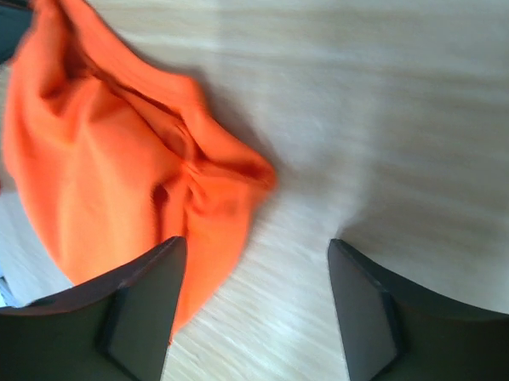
(1) Quick one: fingertip distance to the orange t-shirt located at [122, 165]?
(A) 0.555 m
(B) 0.080 m
(C) 0.291 m
(D) 0.153 m
Solution: B
